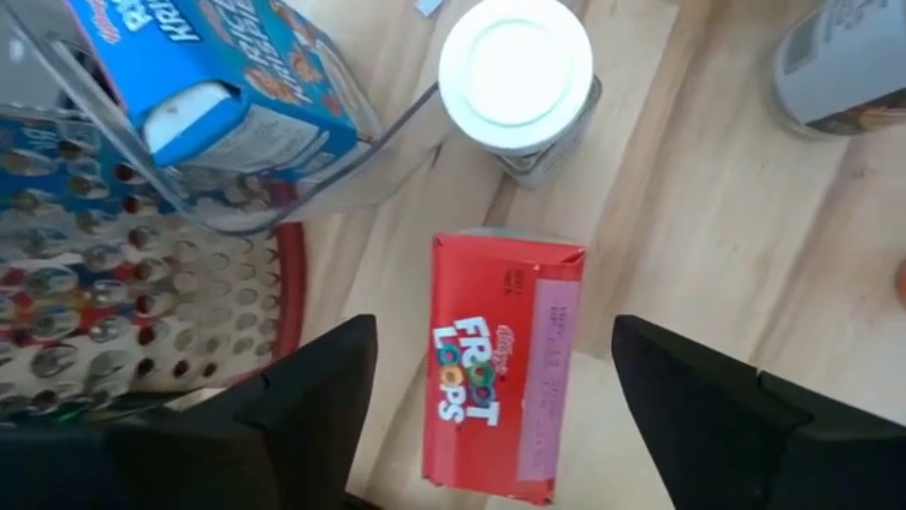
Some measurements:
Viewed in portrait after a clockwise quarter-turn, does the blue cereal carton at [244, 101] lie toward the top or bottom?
Top

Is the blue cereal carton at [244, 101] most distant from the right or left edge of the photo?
Right

